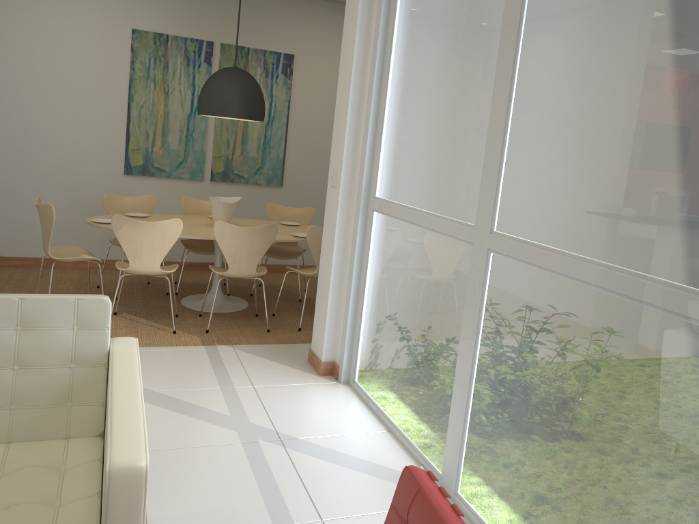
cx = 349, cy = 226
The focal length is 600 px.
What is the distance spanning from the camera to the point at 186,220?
5701 millimetres

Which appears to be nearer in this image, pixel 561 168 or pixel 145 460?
pixel 145 460

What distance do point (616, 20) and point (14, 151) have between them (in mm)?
5825

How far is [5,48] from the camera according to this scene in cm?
586

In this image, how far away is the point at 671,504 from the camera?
1.74 m

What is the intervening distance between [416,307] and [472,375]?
2.03 ft

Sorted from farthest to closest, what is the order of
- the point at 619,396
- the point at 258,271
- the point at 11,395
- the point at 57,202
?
the point at 57,202 > the point at 258,271 > the point at 11,395 > the point at 619,396

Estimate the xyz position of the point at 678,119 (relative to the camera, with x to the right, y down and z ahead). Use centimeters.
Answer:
(97, -32, 178)

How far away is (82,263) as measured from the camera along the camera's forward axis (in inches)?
252

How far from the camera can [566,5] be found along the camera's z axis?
2.26 metres

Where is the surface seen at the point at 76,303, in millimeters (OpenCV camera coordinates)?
(-992, 282, 2192)

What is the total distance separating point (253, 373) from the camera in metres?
4.05

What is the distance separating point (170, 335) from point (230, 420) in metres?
1.49

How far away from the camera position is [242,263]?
4800 mm

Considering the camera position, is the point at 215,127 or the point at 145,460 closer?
the point at 145,460

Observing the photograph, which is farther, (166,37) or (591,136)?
(166,37)

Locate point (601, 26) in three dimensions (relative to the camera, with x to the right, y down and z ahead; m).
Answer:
(0.87, -0.69, 2.09)

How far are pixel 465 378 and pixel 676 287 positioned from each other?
1186mm

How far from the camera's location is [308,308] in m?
5.81

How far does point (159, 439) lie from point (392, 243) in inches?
64.5

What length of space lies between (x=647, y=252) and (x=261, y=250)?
3393 mm

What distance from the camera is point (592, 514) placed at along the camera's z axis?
2.02 m

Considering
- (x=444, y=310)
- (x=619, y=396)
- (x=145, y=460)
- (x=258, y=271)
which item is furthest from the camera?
(x=258, y=271)
